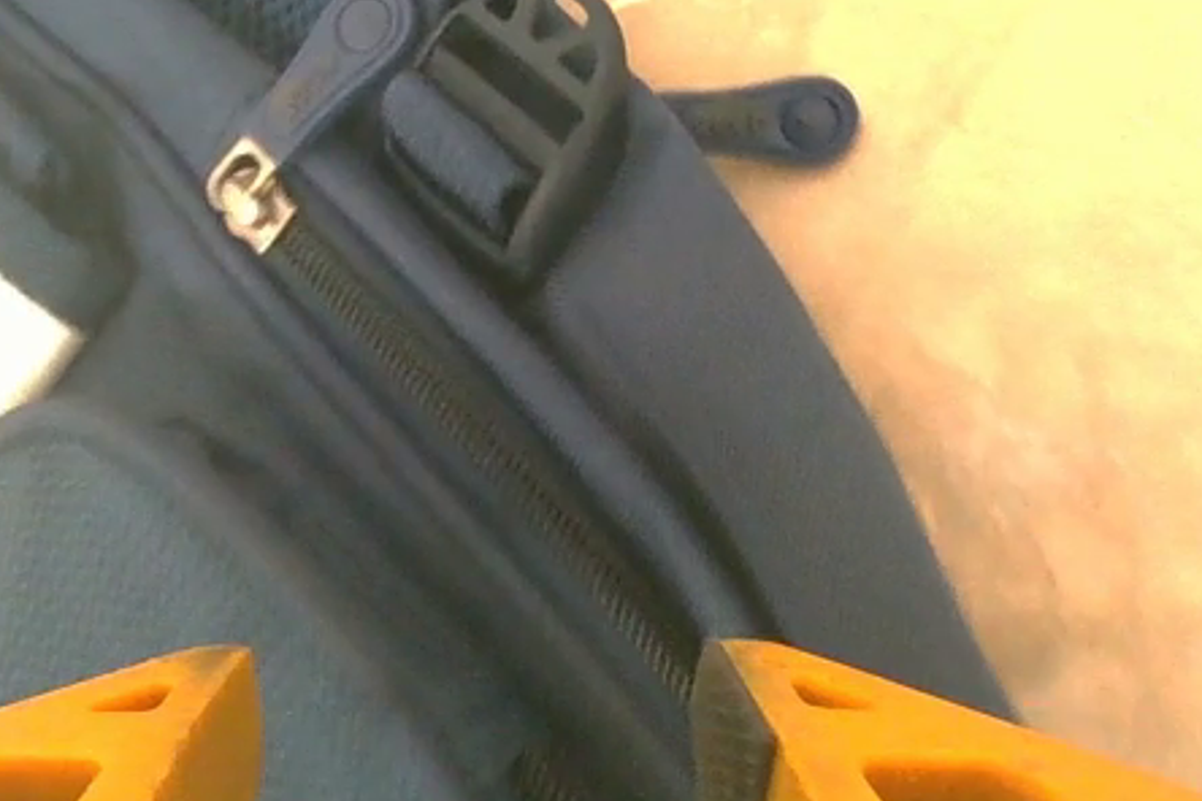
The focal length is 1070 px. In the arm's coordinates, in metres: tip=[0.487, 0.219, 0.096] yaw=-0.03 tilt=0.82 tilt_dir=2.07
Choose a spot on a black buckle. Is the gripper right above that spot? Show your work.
Black buckle: at (510, 115)
Spot straight below the gripper: (624, 659)
Error right in the picture ~ -0.010 m
Error up in the picture ~ 0.067 m
Picture right, in the arm's axes = (cos(yaw), sin(yaw)) = (cos(-0.03), sin(-0.03)) = (1.000, -0.030)
Picture up, in the arm's axes = (-sin(yaw), cos(yaw)) = (0.030, 1.000)
Move = error right * picture right + error up * picture up = -0.010 * (1.000, -0.030) + 0.067 * (0.030, 1.000) = (-0.008, 0.067) m
New position = tip + move = (0.487, 0.219) + (-0.008, 0.067) = (0.479, 0.286) m
Length of the move = sqrt((-0.008)**2 + 0.067**2) = 0.067 m
Lined up (within 0.02 m)? 0.067 >= 0.02, so no
